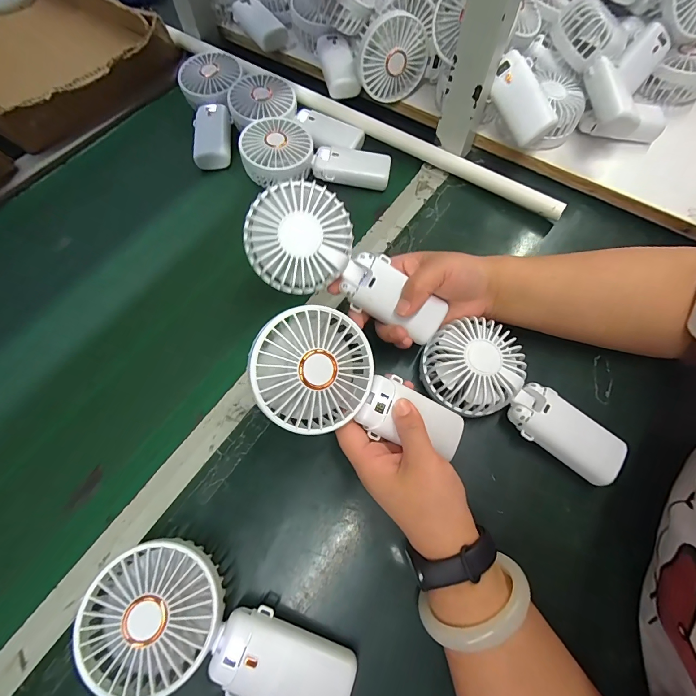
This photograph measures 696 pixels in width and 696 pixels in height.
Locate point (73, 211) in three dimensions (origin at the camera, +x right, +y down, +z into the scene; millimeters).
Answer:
(-337, -168, 442)

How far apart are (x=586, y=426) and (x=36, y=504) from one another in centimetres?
48.7

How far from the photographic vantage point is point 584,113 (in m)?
0.43

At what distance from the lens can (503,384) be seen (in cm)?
30.6

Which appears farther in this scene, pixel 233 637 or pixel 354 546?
pixel 354 546

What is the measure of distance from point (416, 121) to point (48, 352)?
1.732 ft

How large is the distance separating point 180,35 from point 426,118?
1.269ft

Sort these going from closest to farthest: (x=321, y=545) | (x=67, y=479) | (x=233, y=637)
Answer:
(x=233, y=637) → (x=321, y=545) → (x=67, y=479)

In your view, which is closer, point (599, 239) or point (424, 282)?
point (424, 282)

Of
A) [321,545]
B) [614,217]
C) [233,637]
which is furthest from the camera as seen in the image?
[614,217]

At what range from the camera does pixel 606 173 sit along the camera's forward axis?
42.8 centimetres

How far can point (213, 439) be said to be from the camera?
0.33 m

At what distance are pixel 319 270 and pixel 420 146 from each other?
0.28 m

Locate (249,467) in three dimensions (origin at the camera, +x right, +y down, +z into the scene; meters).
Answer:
(-0.086, 0.105, 0.314)

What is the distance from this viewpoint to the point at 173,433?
0.34 m

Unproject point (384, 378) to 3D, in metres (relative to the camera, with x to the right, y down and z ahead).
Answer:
(0.028, 0.024, 0.282)

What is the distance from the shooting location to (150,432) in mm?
340

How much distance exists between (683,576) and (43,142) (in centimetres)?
75.3

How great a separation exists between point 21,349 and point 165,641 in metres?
0.32

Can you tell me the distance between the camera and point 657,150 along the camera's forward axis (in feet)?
1.44

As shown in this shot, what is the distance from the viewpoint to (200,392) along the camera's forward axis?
0.36 m

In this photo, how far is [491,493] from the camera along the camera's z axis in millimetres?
310

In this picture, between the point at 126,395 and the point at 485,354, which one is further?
the point at 126,395
